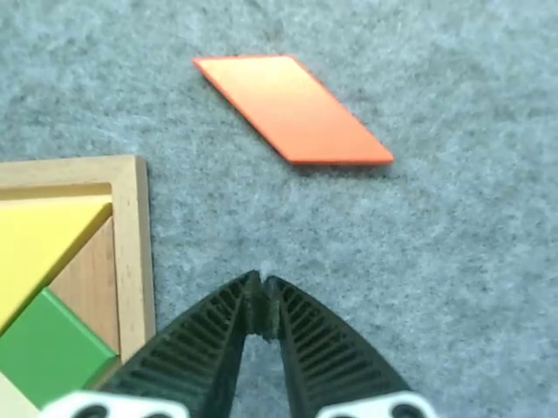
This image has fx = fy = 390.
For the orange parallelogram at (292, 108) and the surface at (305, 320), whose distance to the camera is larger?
The orange parallelogram at (292, 108).
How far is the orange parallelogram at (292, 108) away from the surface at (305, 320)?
0.068 m.
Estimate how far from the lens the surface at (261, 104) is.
0.131 m.
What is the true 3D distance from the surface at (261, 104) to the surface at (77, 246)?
0.082 m.
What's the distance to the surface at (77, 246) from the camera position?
0.139 m.
